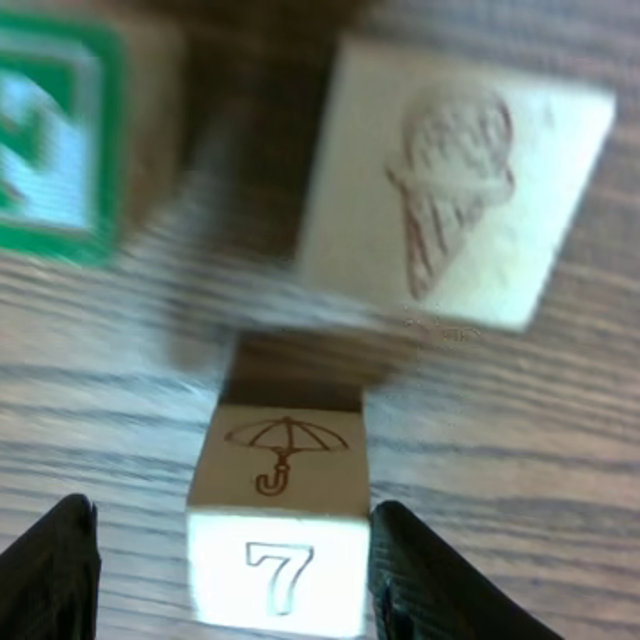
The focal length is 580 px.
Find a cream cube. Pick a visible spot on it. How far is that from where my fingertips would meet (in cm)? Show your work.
Where the fingertips would meet: pixel (246, 529), depth ~ 9.5 cm
Cream cube: pixel (281, 488), depth ~ 9.5 cm
Ahead = object depth - fingertip depth = 9.5 - 9.5 = 0.0 cm
Right of the fingertips ~ 0.6 cm
Down from the fingertips ~ -0.7 cm
Distance = sqrt(ahead**2 + right**2 + down**2) = sqrt(0.0**2 + 0.6**2 + (-0.7)**2) = 0.9 cm
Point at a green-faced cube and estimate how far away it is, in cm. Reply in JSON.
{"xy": [36, 95], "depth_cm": 6.7}
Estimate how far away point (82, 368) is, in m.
0.121
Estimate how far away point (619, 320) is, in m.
0.102
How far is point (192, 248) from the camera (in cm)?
10.6
